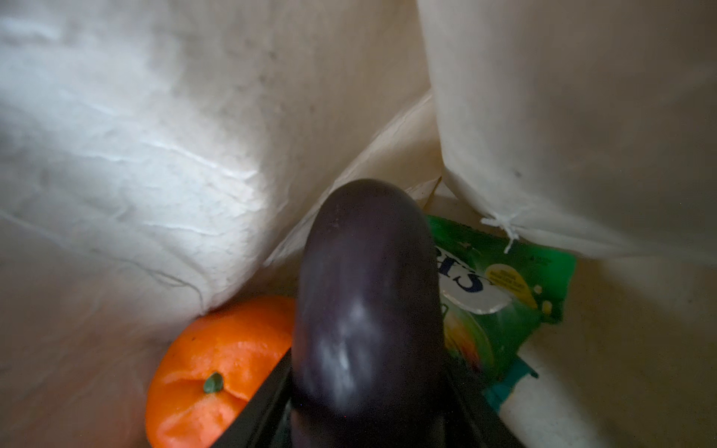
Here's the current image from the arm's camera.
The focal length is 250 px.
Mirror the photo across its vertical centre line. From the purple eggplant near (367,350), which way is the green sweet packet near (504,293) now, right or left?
Left.
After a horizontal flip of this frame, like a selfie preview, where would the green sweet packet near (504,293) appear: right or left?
Left.
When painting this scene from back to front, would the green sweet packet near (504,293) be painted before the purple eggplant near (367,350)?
Yes.
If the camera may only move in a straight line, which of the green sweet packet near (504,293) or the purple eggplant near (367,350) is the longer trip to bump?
The green sweet packet.
